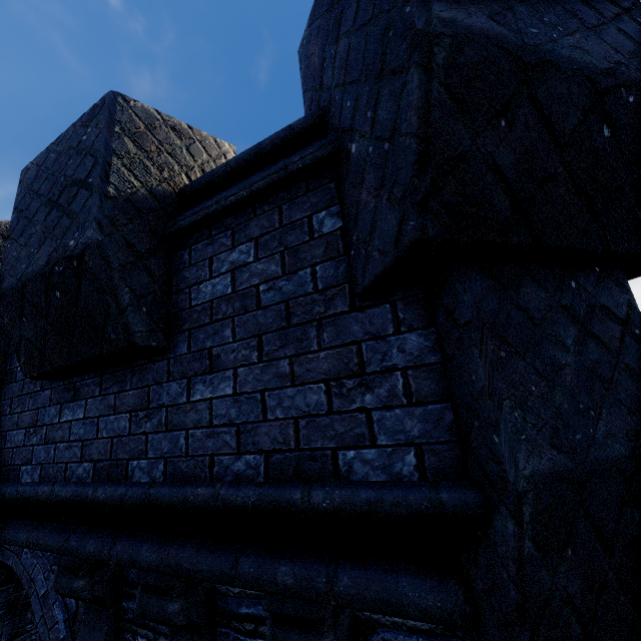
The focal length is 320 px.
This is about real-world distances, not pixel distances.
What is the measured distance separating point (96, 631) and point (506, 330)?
3499 millimetres

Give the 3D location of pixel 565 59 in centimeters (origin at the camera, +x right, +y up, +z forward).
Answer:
(88, 93, 115)

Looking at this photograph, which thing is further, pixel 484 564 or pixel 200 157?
pixel 200 157

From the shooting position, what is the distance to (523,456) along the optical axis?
993 mm

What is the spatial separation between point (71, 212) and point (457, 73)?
2297 millimetres

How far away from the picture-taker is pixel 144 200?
2.19 m

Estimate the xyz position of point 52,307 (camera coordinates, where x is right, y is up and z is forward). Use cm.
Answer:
(-180, 8, 215)

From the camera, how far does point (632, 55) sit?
131 cm

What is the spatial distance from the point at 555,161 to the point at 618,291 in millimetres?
655

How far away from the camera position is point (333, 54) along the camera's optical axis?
175cm

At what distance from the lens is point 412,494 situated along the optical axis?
3.88ft

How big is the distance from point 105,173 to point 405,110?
1881mm

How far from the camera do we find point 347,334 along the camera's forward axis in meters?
1.51

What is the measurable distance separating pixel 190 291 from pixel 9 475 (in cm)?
248

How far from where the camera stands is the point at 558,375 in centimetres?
113

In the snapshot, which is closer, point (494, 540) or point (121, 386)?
point (494, 540)

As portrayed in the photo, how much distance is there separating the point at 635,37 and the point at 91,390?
3710 mm

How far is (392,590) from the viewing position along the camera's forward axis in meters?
1.26

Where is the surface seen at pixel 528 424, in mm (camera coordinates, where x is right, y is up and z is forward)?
(671, -335, 1035)

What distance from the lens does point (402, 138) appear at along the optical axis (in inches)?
43.1

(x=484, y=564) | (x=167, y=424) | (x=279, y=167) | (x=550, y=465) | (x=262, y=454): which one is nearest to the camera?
(x=550, y=465)

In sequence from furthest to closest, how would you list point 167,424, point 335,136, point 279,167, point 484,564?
point 167,424
point 279,167
point 335,136
point 484,564

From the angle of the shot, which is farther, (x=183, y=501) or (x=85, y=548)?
(x=85, y=548)
